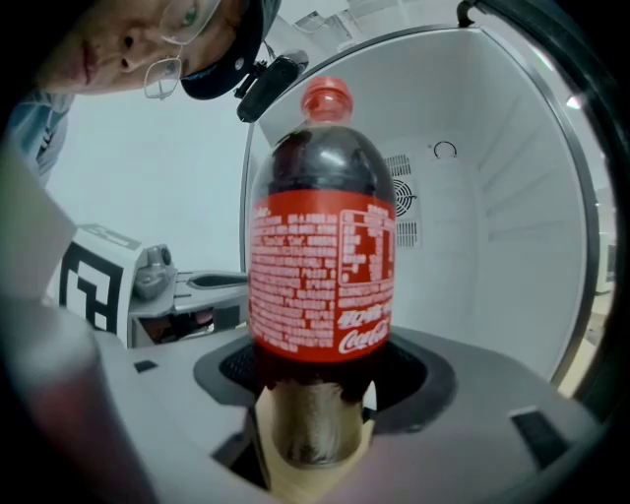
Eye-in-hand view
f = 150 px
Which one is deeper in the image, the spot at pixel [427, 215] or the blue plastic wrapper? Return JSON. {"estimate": null}
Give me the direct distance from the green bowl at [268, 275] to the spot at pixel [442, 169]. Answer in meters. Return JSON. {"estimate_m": null}
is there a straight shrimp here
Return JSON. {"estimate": false}
